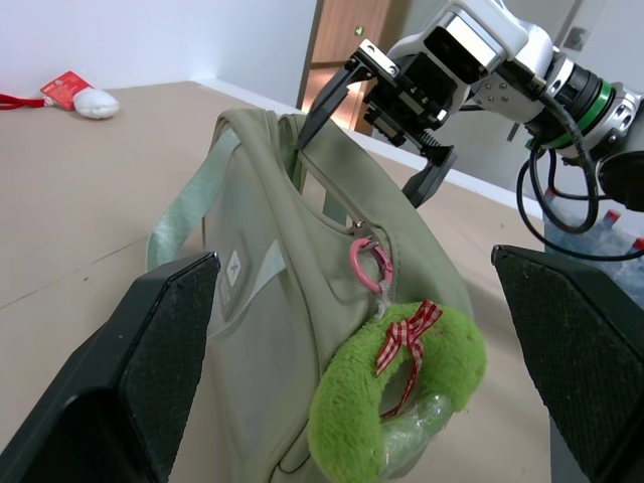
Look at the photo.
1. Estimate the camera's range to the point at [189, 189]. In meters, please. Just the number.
0.272
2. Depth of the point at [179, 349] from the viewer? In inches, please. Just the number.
3.0
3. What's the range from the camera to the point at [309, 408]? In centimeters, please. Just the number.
14.8
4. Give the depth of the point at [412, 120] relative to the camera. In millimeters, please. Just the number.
276
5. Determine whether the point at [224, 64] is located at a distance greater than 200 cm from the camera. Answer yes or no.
no
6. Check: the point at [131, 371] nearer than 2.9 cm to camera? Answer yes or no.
no
